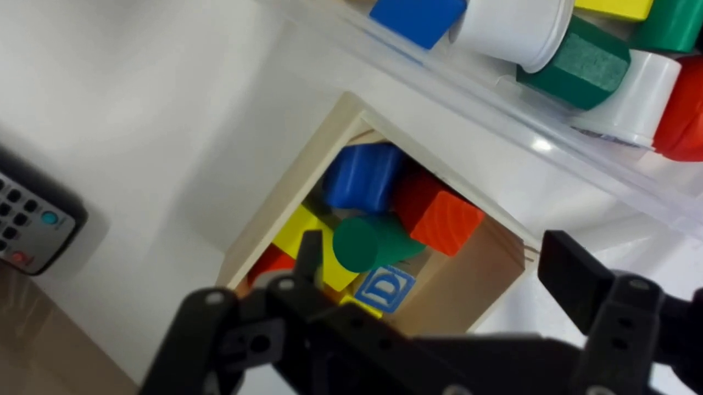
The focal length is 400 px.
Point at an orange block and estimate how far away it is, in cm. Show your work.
Location: (447, 224)
Edge pixels: (395, 186), (467, 240)
Apparent span = √((467 - 395)² + (240 - 186)²) = 90 px
Actual span ≈ 4.5 cm
Depth = focal length · actual span / apparent span = 400 · 4.5 / 90 = 20.0 cm
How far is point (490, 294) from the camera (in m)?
0.225
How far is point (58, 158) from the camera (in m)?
0.221
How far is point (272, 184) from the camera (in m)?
0.243
